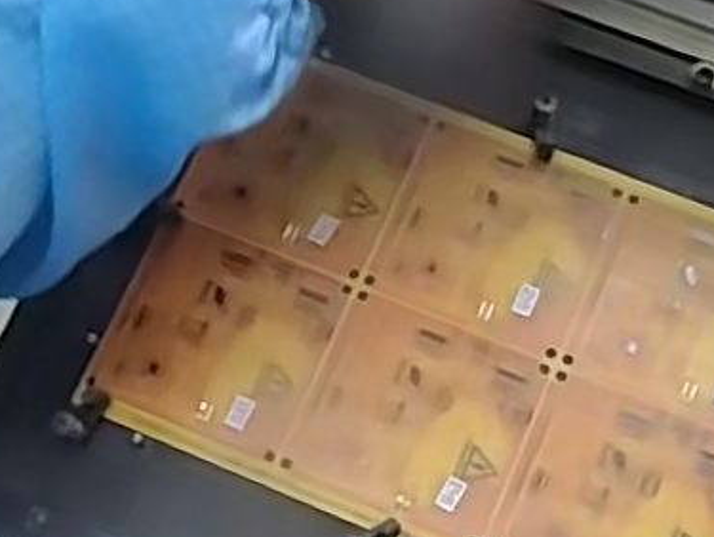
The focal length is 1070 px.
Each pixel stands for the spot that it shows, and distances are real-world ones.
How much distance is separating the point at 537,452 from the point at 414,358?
0.051m

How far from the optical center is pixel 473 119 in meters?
0.378

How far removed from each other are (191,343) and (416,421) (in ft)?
0.260

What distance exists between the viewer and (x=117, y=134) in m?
0.259

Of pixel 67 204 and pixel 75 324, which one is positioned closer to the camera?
pixel 67 204

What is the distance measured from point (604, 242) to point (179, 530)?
0.555ft

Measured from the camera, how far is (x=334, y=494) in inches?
13.33

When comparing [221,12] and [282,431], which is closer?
[221,12]

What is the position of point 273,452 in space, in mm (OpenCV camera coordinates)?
(-27, 59, 344)

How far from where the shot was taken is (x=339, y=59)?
0.386 metres

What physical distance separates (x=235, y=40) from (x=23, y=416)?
0.161 metres

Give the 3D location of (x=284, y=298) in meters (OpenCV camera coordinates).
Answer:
(-0.024, 0.010, 0.362)

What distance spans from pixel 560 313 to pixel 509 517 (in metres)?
0.070

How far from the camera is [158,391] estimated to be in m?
0.354

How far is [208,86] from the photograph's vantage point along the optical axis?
25.4 centimetres

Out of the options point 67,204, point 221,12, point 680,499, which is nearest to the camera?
point 221,12

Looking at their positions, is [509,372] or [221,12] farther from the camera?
[509,372]

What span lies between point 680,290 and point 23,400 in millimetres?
217

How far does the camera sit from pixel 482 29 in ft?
1.225

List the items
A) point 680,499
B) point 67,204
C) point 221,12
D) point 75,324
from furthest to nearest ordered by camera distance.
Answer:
point 75,324 → point 680,499 → point 67,204 → point 221,12

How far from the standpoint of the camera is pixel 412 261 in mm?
362

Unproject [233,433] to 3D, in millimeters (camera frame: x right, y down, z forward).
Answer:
(-40, 54, 347)

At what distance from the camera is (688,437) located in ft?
1.095
